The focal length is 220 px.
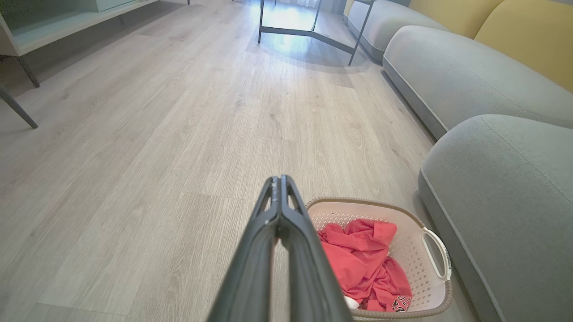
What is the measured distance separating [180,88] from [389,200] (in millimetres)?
1044

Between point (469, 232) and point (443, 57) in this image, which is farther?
point (443, 57)

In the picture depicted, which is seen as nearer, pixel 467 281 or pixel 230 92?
pixel 467 281

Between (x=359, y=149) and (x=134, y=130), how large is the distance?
0.89 m

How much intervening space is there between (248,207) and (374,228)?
13.52 inches

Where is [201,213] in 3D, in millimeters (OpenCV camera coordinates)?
(-231, 167, 602)

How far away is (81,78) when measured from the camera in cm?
100.8

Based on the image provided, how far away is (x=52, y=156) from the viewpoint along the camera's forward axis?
666mm

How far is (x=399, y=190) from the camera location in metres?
0.78

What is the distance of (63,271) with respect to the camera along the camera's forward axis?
17.75 inches

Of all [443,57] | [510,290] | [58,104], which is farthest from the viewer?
[443,57]

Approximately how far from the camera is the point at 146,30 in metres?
1.58

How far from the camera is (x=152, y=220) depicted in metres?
0.57

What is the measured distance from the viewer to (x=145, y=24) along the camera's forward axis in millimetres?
1678

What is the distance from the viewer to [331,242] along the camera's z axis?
52.4cm

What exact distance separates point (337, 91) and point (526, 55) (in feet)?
3.72

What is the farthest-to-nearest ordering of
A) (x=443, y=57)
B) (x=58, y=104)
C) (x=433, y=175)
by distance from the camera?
1. (x=443, y=57)
2. (x=58, y=104)
3. (x=433, y=175)

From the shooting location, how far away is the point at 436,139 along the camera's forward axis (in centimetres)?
100.4

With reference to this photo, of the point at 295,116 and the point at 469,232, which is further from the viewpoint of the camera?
the point at 295,116

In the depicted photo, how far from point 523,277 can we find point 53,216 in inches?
41.88

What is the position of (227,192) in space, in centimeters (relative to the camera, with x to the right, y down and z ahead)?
(-17.5, 12.1, 66.5)

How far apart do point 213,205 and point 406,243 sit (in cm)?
51.4

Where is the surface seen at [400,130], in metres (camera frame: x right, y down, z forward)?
(0.578, -0.112, 1.082)
